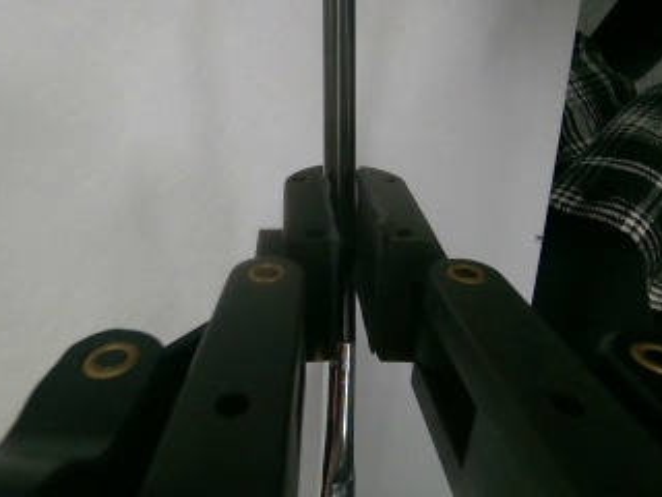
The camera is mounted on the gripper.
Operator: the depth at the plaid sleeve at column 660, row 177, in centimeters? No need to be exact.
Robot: roughly 22 cm
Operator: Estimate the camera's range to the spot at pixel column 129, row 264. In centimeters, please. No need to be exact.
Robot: roughly 16 cm
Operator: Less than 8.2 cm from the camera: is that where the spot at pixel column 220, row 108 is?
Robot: nope
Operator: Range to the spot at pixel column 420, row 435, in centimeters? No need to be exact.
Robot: roughly 17 cm
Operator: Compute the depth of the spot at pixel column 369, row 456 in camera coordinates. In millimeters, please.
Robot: roughly 160 mm
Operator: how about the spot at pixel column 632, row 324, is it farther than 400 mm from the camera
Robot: nope
